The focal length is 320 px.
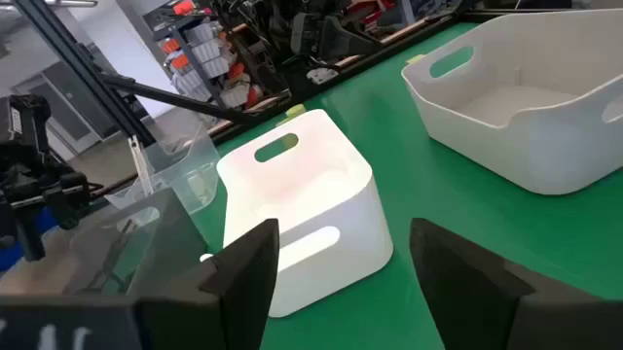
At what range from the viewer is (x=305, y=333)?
0.773 ft

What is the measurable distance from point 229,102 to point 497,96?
2.542 metres

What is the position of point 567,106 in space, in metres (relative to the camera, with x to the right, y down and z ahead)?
(0.150, -0.043, 0.185)

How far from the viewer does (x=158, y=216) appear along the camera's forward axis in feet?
1.254

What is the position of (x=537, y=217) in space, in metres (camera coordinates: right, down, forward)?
(0.166, 0.029, 0.231)

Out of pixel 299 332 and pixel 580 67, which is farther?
pixel 580 67

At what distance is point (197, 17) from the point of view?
2.436 m

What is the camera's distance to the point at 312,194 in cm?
37.8

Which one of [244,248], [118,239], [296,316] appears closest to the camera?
[244,248]

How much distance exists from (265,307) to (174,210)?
290 millimetres

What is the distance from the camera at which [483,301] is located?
6.7cm

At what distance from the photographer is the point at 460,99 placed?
37.2 centimetres

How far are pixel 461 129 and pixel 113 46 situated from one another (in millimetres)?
5406

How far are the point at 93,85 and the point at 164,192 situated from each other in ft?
1.280

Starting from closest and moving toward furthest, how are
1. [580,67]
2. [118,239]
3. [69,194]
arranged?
1. [580,67]
2. [118,239]
3. [69,194]

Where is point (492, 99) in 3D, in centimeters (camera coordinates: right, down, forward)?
(21.1, -9.2, 37.0)

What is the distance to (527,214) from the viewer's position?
23.6cm

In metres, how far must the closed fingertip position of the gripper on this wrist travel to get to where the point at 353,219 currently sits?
0.099

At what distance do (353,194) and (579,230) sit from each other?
0.155 meters

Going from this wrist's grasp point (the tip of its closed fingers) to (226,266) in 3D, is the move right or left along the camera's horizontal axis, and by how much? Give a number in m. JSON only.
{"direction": "left", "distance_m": 0.030}

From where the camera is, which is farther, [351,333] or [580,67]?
[580,67]

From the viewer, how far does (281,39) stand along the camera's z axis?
0.569 m

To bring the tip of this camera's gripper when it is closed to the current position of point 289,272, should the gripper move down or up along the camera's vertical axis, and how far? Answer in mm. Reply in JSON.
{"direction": "down", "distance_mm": 46}

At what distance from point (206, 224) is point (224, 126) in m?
0.333

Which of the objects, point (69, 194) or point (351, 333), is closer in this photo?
point (351, 333)

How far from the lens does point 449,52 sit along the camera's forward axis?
1.143 ft

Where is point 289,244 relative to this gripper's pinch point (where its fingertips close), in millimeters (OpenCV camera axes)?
(-25, 24, 96)
